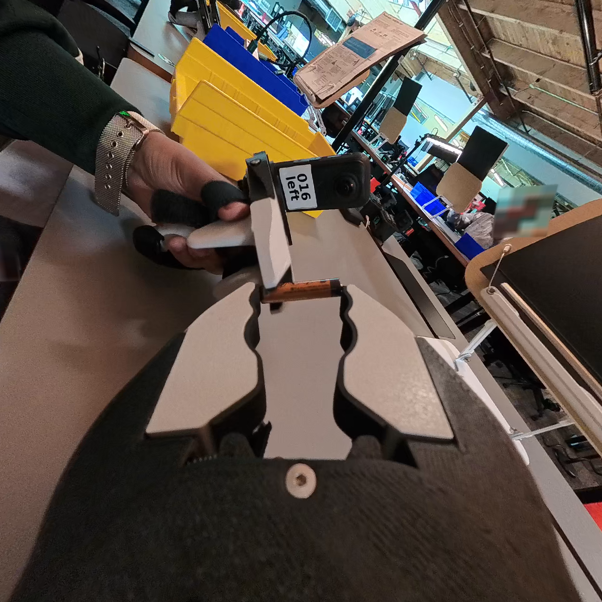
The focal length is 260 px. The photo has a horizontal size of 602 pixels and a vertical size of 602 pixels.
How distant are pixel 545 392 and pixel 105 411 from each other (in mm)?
4218

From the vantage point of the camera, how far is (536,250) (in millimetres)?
363

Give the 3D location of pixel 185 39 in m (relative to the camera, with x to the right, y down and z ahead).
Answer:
(-0.349, -0.791, 0.789)

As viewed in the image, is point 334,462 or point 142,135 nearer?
point 334,462

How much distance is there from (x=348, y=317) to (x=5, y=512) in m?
0.168

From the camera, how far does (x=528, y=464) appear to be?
425 millimetres

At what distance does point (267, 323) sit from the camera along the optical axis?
0.893ft

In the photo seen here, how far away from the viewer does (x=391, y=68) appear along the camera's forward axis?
4.327ft

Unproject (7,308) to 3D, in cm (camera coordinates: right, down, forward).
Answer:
(-17.4, 0.4, 15.4)

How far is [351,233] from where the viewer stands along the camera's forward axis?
61.7 cm

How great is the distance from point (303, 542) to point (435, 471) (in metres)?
0.032

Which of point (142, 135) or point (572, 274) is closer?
point (142, 135)

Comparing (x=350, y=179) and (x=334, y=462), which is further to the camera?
(x=350, y=179)

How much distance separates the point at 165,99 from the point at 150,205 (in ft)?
1.361

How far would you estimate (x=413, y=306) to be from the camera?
1.846 ft

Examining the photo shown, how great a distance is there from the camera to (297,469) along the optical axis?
0.053 metres

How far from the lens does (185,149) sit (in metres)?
0.199
